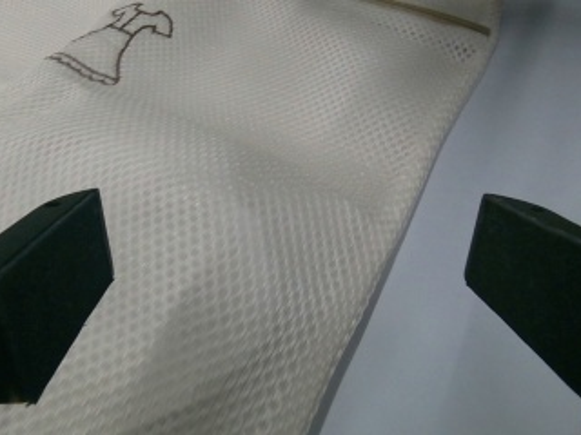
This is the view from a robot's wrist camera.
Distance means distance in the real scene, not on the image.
- Euclidean distance the point at <422, 406> to the point at <251, 296>: 0.068 m
- distance from camera to the point at <354, 292>: 0.148 m
- lens-to-point at <296, 127> distance: 0.196 m
- measured depth of the point at <68, 96>: 0.188 m
- the point at <255, 234> distance from the point at <354, 292>: 0.043 m
- the point at <247, 78> to the point at <296, 127> straight line: 0.047 m
- the point at <255, 234> camera depth: 0.146 m
- closest between the point at <251, 296> and the point at <247, 78>: the point at <251, 296>
